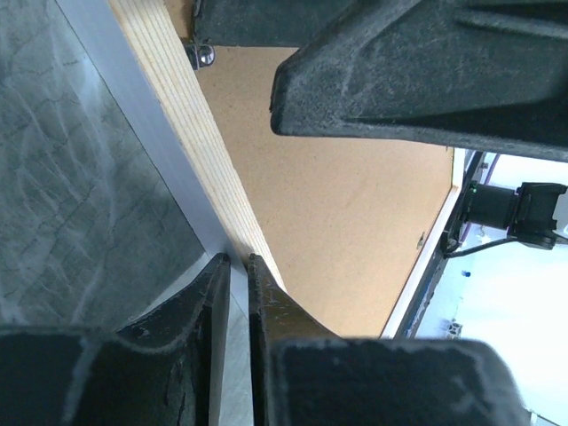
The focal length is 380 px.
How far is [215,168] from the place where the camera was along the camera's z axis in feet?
0.392

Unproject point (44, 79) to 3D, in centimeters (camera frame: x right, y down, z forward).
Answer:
(-5.9, -3.3, 9.0)

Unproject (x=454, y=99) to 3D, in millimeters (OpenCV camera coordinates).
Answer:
(35, -23, 82)

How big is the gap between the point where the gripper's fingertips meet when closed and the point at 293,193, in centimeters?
5.5

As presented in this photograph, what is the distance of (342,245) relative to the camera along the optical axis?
249 mm

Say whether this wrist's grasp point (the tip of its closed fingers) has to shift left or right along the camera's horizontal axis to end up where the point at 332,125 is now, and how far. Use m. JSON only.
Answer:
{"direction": "right", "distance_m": 0.027}

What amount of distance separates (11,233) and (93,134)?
34mm

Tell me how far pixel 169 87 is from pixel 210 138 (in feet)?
0.068

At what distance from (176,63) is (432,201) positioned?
0.372m

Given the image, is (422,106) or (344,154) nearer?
(422,106)

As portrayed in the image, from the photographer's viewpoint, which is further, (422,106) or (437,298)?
(437,298)

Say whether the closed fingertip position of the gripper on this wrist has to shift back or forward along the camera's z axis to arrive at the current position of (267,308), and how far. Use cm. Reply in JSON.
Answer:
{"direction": "back", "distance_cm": 5.7}

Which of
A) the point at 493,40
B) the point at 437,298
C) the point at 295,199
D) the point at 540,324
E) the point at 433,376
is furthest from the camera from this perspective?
the point at 540,324

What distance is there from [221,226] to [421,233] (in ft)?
1.063

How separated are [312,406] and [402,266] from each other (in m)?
0.371

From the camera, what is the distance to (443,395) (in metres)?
0.032

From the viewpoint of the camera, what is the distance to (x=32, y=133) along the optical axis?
9.1 centimetres

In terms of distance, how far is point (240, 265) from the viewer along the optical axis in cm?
14.6

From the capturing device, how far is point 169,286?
5.61 inches

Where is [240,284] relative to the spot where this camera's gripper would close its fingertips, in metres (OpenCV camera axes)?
(0.000, 0.011, 0.008)

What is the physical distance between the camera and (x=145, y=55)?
0.091 m

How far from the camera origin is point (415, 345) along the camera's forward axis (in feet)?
0.113

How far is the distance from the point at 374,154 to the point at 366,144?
16mm

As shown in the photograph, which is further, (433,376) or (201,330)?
(201,330)

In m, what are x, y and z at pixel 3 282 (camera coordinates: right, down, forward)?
(-0.072, 0.018, 0.092)

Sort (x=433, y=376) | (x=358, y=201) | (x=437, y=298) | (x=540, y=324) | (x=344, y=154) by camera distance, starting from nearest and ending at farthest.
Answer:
(x=433, y=376) < (x=344, y=154) < (x=358, y=201) < (x=437, y=298) < (x=540, y=324)

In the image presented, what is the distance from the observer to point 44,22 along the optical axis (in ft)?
0.286
